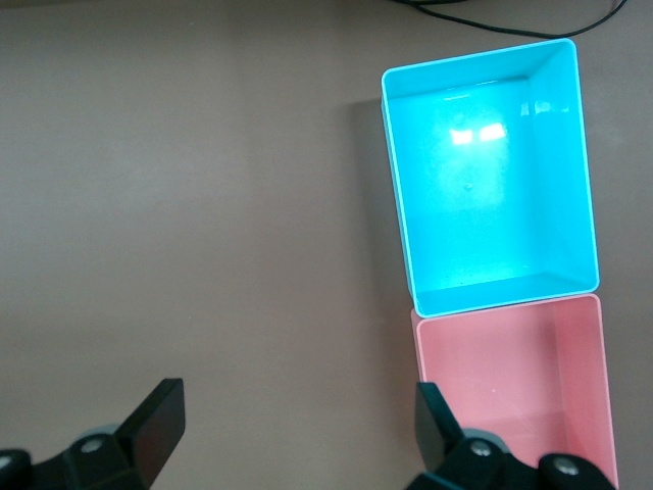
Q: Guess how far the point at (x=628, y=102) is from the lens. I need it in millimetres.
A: About 581 mm from the camera.
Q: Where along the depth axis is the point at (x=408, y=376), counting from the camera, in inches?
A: That's 24.6 in.
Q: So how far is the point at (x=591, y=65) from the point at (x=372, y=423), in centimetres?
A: Roughly 63.9 cm.
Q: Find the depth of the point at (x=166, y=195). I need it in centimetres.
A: Somewhere near 61.2 cm.
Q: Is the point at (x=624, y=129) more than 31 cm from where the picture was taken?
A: Yes.
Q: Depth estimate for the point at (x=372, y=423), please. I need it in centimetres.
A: Maybe 63.3 cm.
